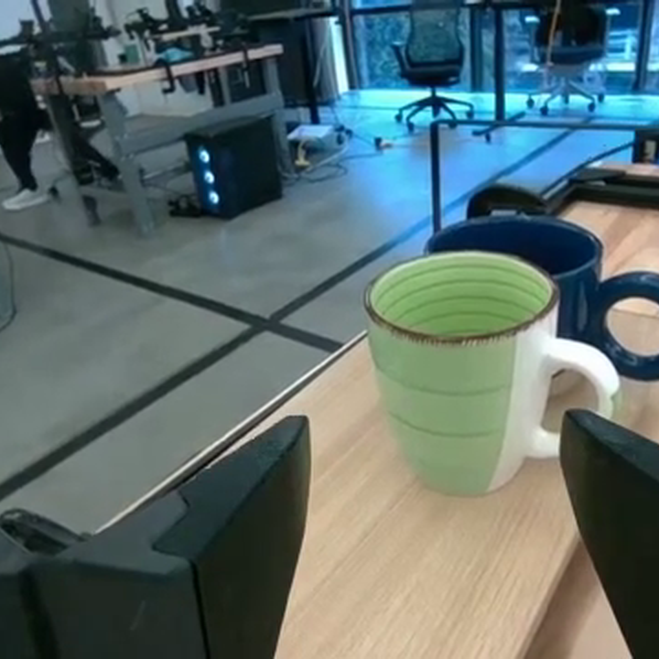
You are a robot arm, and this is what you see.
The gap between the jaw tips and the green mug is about fourteen centimetres.
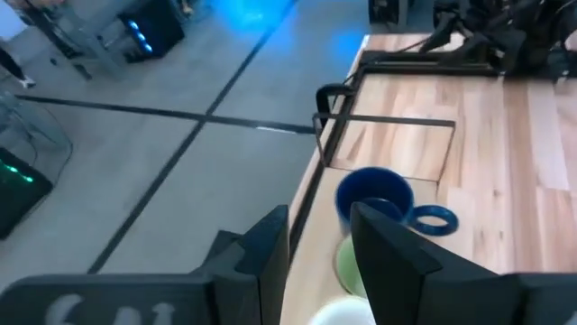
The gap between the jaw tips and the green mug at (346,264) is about twenty-six centimetres.
